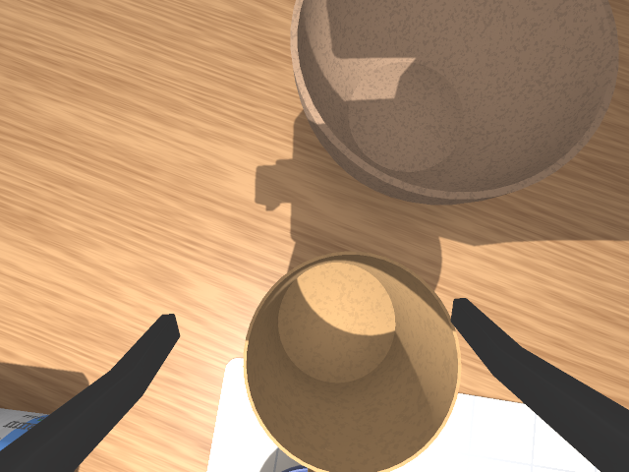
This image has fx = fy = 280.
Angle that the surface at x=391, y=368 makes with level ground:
87°
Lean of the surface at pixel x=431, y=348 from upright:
2°
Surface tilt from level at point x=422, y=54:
45°
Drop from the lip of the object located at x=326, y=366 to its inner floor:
84 mm
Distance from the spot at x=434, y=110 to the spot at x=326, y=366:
214 mm
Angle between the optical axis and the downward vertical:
6°
